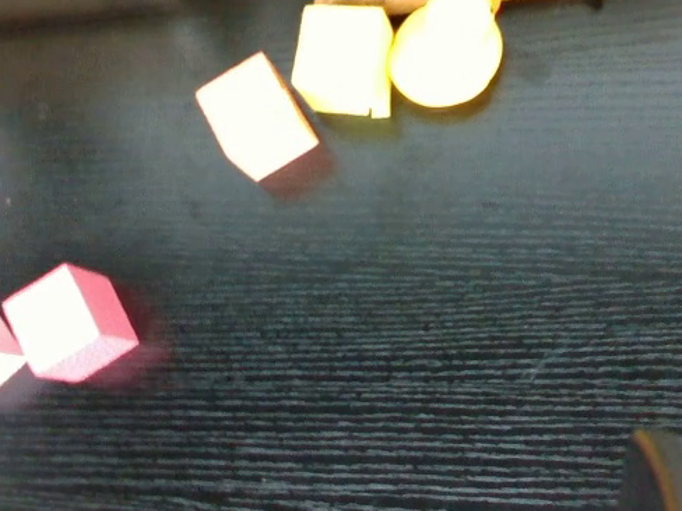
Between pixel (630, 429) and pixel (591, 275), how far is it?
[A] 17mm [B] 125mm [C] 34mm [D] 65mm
D
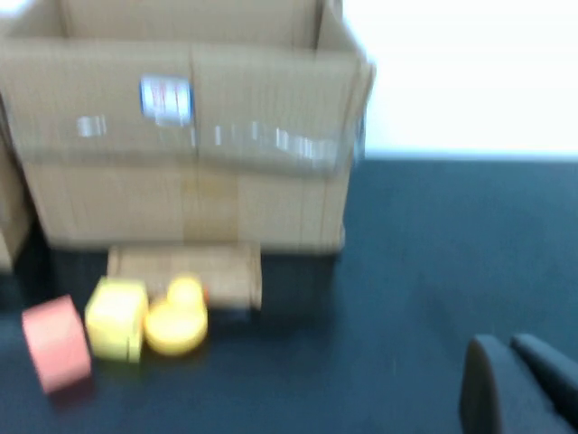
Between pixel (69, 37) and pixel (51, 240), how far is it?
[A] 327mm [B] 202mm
B
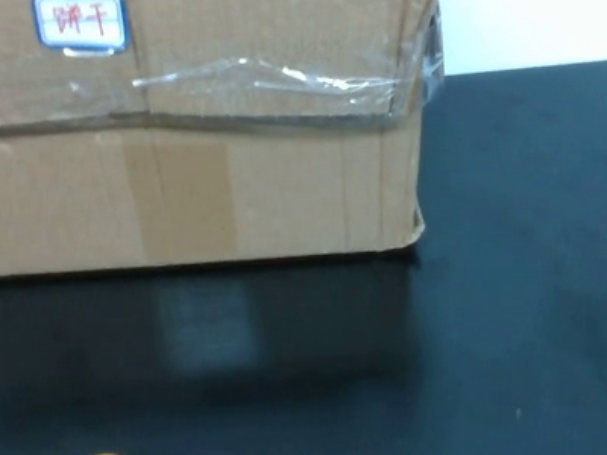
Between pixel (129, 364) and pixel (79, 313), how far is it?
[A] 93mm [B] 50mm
B
